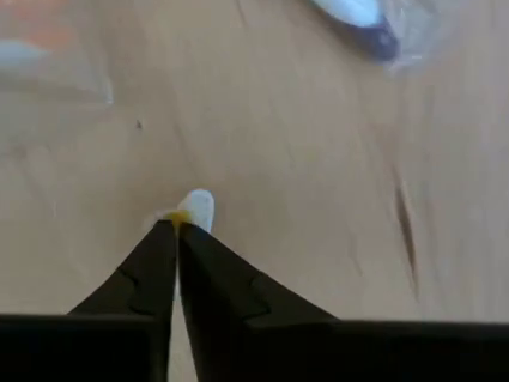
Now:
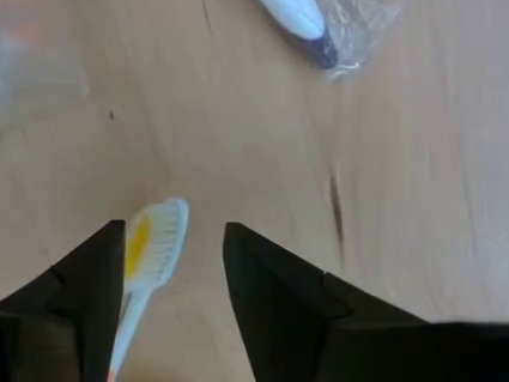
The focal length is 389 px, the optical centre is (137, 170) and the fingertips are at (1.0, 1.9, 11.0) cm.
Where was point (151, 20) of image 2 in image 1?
[179, 19]
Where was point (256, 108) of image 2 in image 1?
[302, 109]
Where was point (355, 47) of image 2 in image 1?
[419, 33]
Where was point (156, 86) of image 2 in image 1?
[187, 91]
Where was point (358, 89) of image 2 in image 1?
[425, 80]
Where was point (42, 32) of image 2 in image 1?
[61, 38]
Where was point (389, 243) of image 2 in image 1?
[477, 264]
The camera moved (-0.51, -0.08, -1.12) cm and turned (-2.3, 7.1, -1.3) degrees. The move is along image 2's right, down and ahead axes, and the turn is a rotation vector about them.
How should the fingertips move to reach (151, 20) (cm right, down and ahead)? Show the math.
In image 1: (179, 19)
Lens distortion: small
With the camera's turn undone = (179, 19) rotated by (2.3, -7.1, 1.3) degrees = (135, 2)
Parallax in y = 2 - 20 = -18 px
Pixels from centre = 2 - 170 = -168 px
Depth = (focal length * move down - pixels from centre * move ahead) / parallax = (389 * (-0.08) - (-168) * (-1.12)) / (-18) = (-31.12 - 188.16) / (-18) = -219.28 / (-18) = 12.2 cm
Right of the camera = (x - centre x) * depth / focal length = (151 - 137) * 12.2 / 389 = 0.4 cm
Down from the camera = (y - centre y) * depth / focal length = (20 - 170) * 12.2 / 389 = -4.7 cm
From the fingertips = (right, down, depth) - fingertips = (0.4, -4.7, 12.2) - (1.0, 1.9, 11.0) = (-0.6, -6.6, 1.2) cm
Between the fingers? no
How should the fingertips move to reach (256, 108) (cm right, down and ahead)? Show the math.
In image 1: (302, 109)
Lens distortion: small
With the camera's turn undone = (302, 109) rotated by (2.3, -7.1, 1.3) degrees = (250, 99)
Parallax in y = 99 - 108 = -9 px, too small to triangulate
Depth ~ 12.6 cm
Right of the camera = (x - centre x) * depth / focal length = (256 - 137) * 12.6 / 389 = 3.9 cm
Down from the camera = (y - centre y) * depth / focal length = (108 - 170) * 12.6 / 389 = -2.0 cm
From the fingertips = (right, down, depth) - fingertips = (3.9, -2.0, 12.6) - (1.0, 1.9, 11.0) = (2.9, -3.9, 1.6) cm
Between the fingers? no
